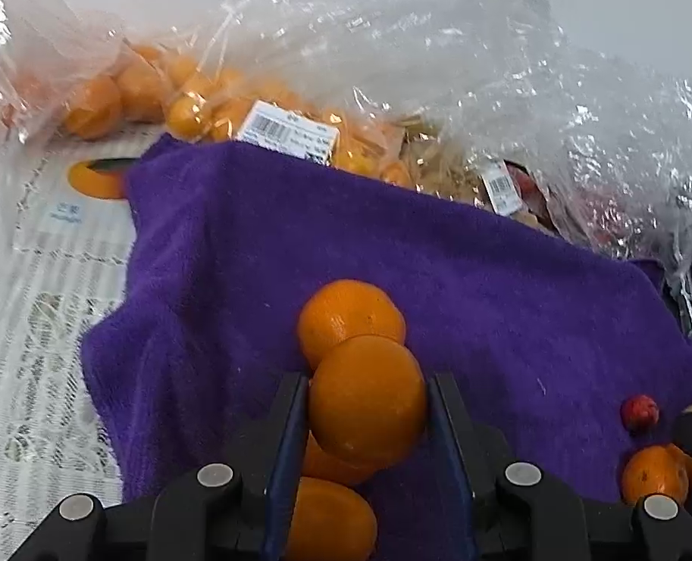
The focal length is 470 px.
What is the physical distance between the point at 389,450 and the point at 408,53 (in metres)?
0.294

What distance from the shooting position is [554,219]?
32.4 centimetres

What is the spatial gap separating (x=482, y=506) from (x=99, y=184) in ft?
0.765

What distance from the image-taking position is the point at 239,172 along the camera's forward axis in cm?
22.1

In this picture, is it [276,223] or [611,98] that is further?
[611,98]

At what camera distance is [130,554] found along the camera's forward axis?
66mm

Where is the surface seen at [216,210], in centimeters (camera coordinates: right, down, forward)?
(-5.7, -3.0, 19.7)

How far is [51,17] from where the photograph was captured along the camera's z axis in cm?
18.4

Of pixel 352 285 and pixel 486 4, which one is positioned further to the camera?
pixel 486 4

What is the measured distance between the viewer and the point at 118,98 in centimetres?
24.7

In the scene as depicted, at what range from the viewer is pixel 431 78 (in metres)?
0.321

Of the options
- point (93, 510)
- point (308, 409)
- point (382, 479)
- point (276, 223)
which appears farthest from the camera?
point (276, 223)

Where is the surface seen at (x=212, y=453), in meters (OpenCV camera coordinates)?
(-0.045, 0.058, 0.144)

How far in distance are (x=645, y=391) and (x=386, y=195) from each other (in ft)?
0.717

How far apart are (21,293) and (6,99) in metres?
0.098

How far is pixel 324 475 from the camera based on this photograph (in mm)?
142

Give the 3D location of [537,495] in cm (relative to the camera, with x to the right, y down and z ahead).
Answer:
(3.3, 3.8, 7.0)

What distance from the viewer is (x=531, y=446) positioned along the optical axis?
20.2cm

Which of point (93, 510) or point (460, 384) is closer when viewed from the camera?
point (93, 510)

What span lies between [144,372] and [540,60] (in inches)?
14.02

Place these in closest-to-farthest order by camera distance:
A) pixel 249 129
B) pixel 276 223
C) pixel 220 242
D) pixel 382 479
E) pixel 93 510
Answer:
pixel 93 510 < pixel 382 479 < pixel 220 242 < pixel 276 223 < pixel 249 129

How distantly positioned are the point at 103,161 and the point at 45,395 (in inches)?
5.77

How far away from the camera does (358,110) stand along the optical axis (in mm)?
296
